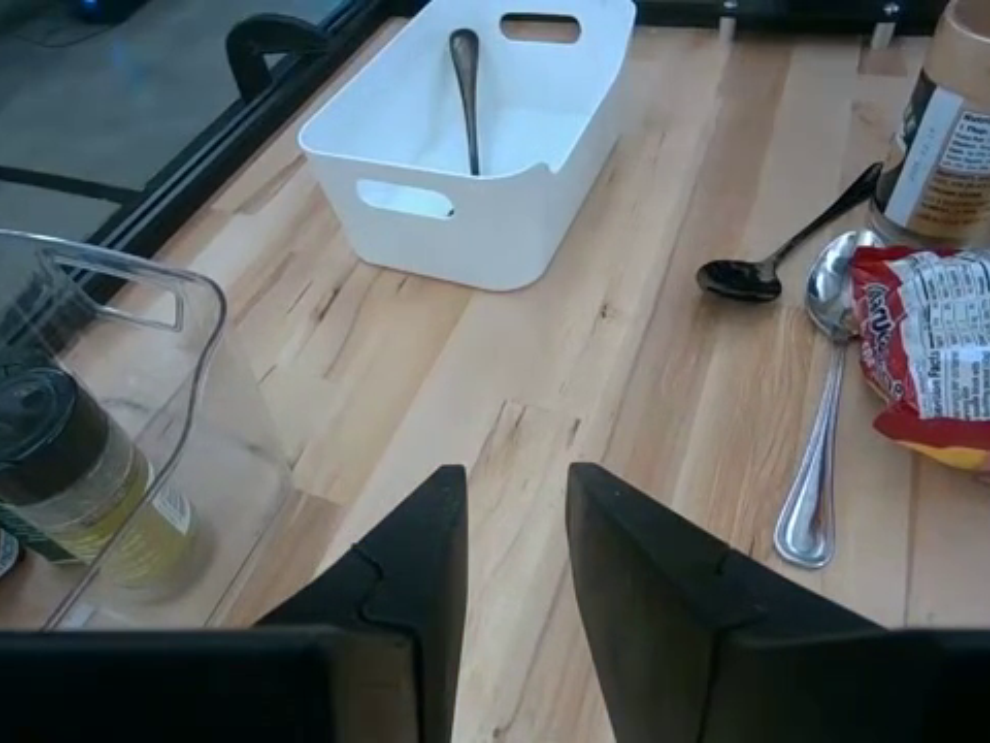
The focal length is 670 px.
**When pixel columns are numbered from the right, which object has the smaller column index, the dark-lidded jar seen at [44, 450] or the silver spoon seen at [463, 38]?
[a] the silver spoon
[b] the dark-lidded jar**
[a] the silver spoon

**If the image were flipped vertically, which would be further left, the silver spoon seen at [463, 38] or the dark-lidded jar seen at [44, 450]?
[a] the silver spoon
[b] the dark-lidded jar**
[b] the dark-lidded jar

**Which fits the blank to make this false, closer to or farther from: 'the dark-lidded jar seen at [44, 450] is ___ the camera than the silver spoon seen at [463, 38]'?
[a] farther from
[b] closer to**
[a] farther from

